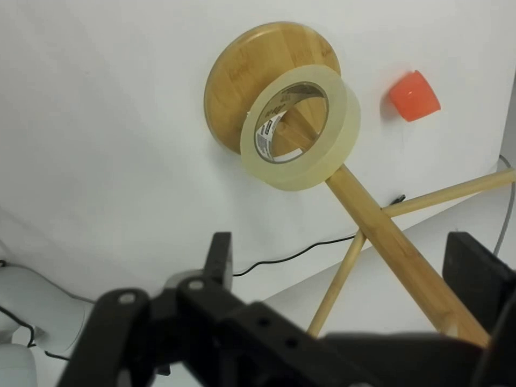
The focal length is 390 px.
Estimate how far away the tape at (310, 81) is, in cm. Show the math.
Physical span ≈ 11.2 cm
Opposite edges: (269, 184), (333, 71)
Span in pixels = sqrt((333 - 269)^2 + (184 - 71)^2) = 130 px
Depth = focal length * physical span / span in pixels = 390 * 11.2 / 130 = 33.6 cm
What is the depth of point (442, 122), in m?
0.58
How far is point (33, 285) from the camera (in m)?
0.49
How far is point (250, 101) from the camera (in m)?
0.44
